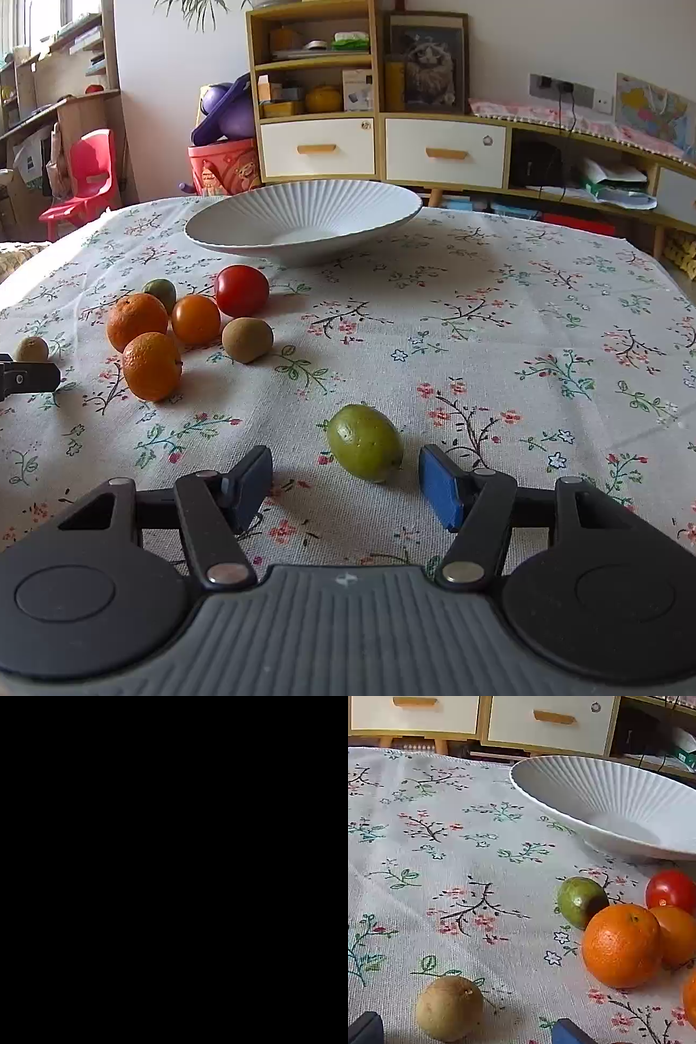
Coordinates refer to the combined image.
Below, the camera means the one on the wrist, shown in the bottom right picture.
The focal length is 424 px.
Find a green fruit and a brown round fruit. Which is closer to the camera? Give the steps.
Green fruit: pixel (581, 899), depth ≈ 21.6 cm
Brown round fruit: pixel (449, 1007), depth ≈ 15.0 cm
Depths: 15.0 < 21.6
Closer to the camera: brown round fruit
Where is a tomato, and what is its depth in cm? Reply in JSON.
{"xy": [671, 890], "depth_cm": 22.9}
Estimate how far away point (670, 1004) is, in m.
0.188
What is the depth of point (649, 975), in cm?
18.3
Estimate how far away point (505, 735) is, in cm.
110.7
